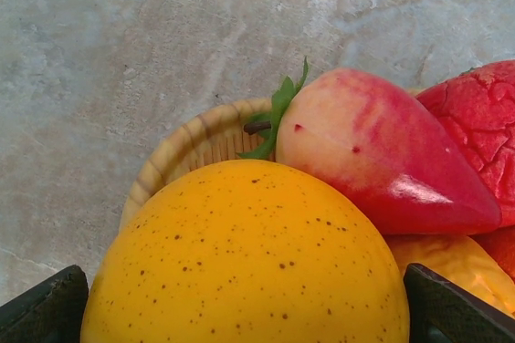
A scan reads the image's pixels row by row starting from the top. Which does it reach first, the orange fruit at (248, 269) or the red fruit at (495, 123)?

The red fruit.

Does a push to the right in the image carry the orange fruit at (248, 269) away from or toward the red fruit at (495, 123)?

Toward.

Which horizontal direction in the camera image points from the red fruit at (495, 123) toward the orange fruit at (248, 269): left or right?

Left.

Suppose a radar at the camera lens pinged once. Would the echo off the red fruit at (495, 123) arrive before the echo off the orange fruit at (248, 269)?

No.

